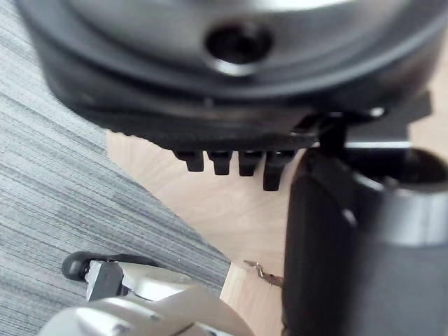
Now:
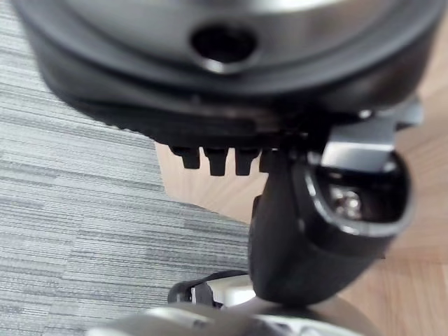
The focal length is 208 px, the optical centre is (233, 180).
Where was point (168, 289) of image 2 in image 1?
[67, 254]
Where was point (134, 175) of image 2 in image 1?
[80, 128]
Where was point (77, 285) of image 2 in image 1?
out of view
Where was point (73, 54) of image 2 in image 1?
on the gripper
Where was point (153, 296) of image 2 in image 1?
[49, 255]
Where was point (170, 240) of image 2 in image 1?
[91, 206]
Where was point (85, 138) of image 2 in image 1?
hidden
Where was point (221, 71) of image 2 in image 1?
moved
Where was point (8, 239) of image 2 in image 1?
out of view
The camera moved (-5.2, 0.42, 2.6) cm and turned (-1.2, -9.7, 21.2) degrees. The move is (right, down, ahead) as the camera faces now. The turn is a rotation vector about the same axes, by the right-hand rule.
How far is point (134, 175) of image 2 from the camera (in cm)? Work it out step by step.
In image 1: (80, 128)
Lens distortion: small
Corrected for the turn = (80, 128) rotated by (1.2, 9.7, -21.2) degrees = (120, 176)
Parallax in x = 120 - 134 = -14 px
Pixels from centre = 120 - 233 = -113 px
Depth = (focal length · move right - pixels from centre · move ahead) / parallax = (208 · (-5.2) - (-113) · 2.6) / (-14) = (-1081.6 - (-293.8)) / (-14) = -787.8 / (-14) = 56.3 cm
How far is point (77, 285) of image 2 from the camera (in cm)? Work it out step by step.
In image 1: out of view, so can't triangulate
Depth by eye ≈ 46.0 cm
